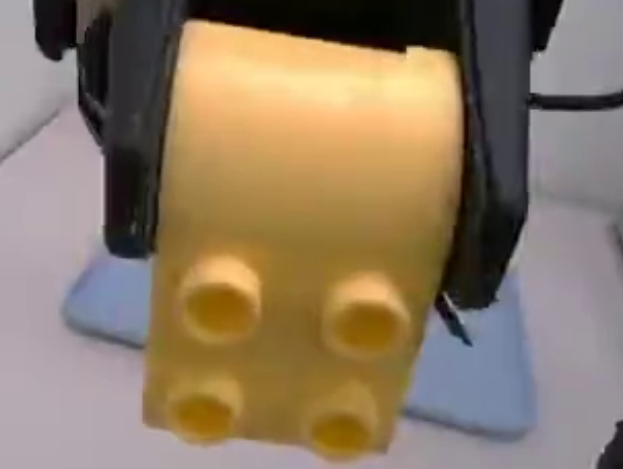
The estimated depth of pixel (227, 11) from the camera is 15.2 centimeters.
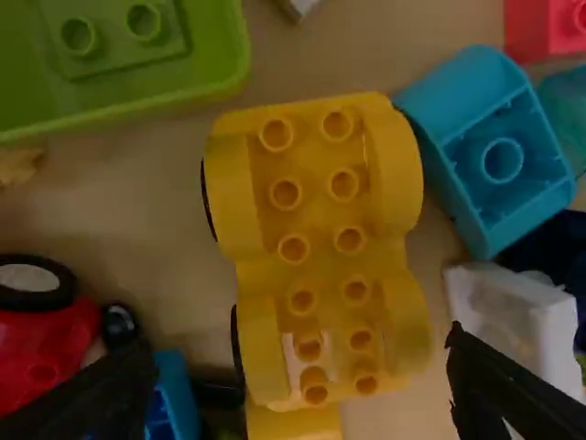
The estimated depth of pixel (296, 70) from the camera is 11.9 centimeters.
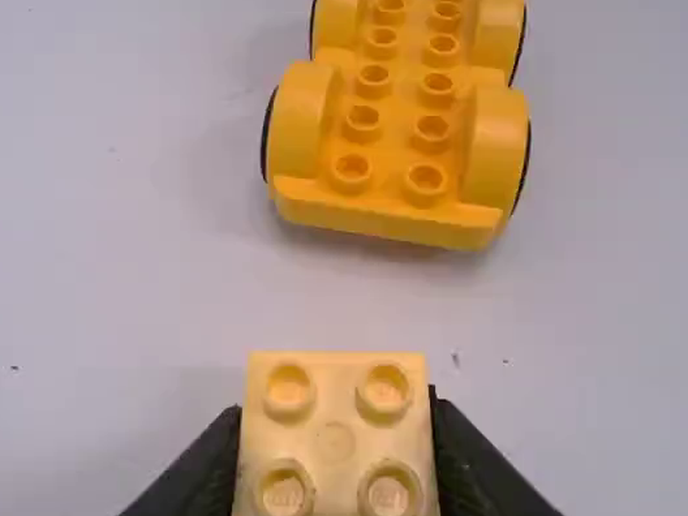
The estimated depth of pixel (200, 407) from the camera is 10.7 centimeters.
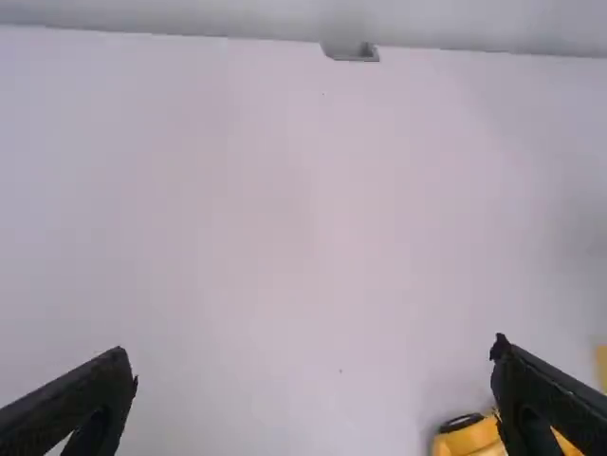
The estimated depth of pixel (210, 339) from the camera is 22.8 centimeters.
